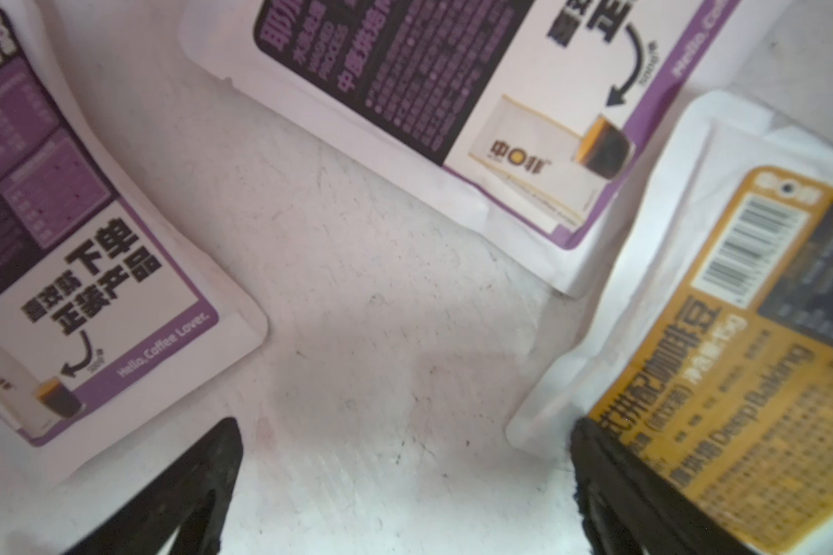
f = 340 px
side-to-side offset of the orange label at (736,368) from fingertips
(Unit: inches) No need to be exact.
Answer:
right by 3 inches
